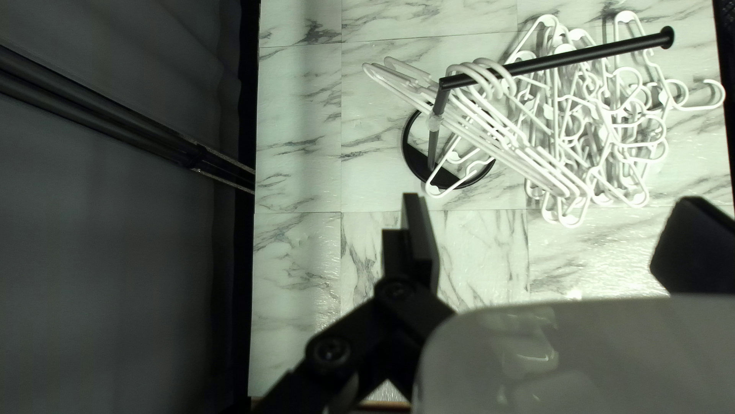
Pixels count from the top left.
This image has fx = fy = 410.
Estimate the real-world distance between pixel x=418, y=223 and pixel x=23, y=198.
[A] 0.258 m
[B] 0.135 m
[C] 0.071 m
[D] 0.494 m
[D]
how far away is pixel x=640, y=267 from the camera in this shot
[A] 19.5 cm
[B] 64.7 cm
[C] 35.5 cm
[B]
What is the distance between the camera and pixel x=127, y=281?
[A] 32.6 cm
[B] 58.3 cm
[B]
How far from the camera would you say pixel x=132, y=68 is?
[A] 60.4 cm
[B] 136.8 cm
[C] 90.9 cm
[A]
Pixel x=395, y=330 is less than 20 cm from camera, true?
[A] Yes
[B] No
[A]
